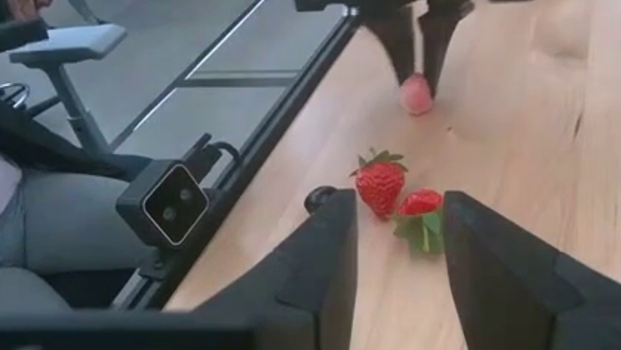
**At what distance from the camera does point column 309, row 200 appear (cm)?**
32.1 cm

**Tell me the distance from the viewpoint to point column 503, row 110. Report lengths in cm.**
34.7 cm

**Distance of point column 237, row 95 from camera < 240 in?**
yes

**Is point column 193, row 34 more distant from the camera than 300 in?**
no

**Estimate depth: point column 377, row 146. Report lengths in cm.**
36.8 cm

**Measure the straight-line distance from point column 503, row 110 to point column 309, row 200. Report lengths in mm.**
163 mm

